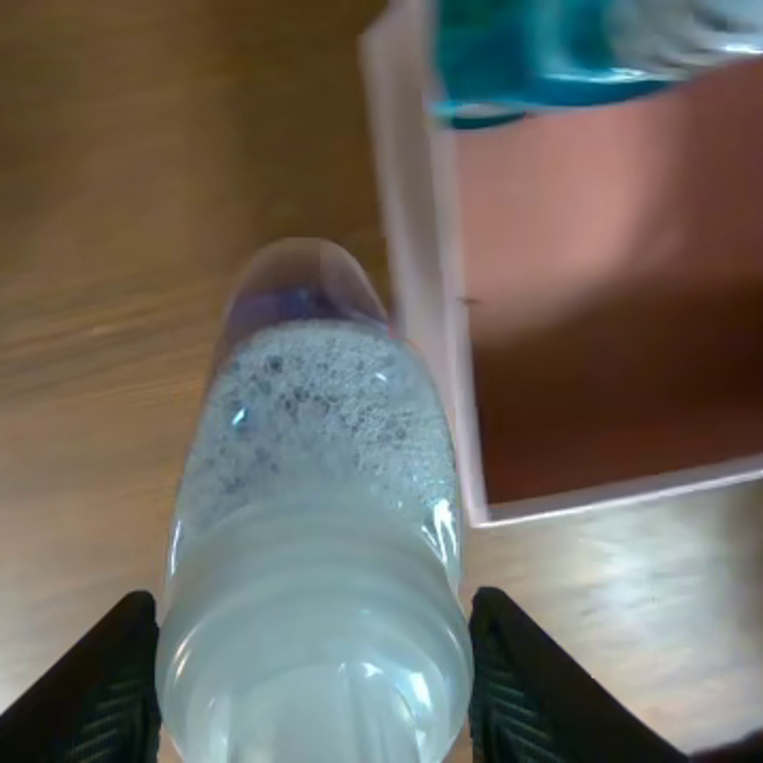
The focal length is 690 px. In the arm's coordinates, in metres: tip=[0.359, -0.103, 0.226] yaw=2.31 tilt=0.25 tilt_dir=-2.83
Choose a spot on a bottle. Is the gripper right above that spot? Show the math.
Bottle: at (312, 658)
Spot straight below the gripper: (315, 626)
Gap right in the picture ≈ -0.002 m
Gap up in the picture ≈ 0.007 m, ignoring height (the point only appears below the landing spot because of the viewpoint)
Picture right, in the arm's axes = (cos(yaw), sin(yaw)) = (cos(2.31), sin(2.31)) = (-0.674, 0.739)
Picture up, in the arm's axes = (-sin(yaw), cos(yaw)) = (-0.739, -0.674)
Move = gap right × picture right + gap up × picture up = -0.002 × (-0.674, 0.739) + 0.007 × (-0.739, -0.674) = (-0.004, -0.006) m
Goal = tip + move = (0.359, -0.103) + (-0.004, -0.006) = (0.355, -0.109) m
Length of the move = √((-0.004)² + (-0.006)²) = 0.007 m
Lined up (within 0.02 m)? 0.007 < 0.02, so yes
